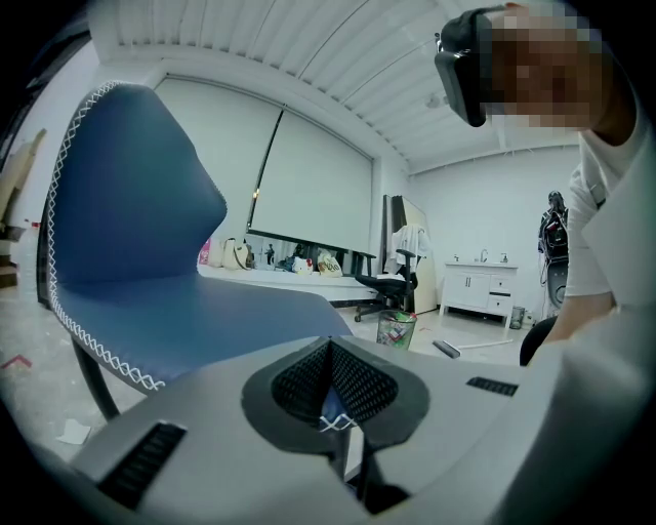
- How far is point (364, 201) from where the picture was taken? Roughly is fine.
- Approximately 2.4 m.
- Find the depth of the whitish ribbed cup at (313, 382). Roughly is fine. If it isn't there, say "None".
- None
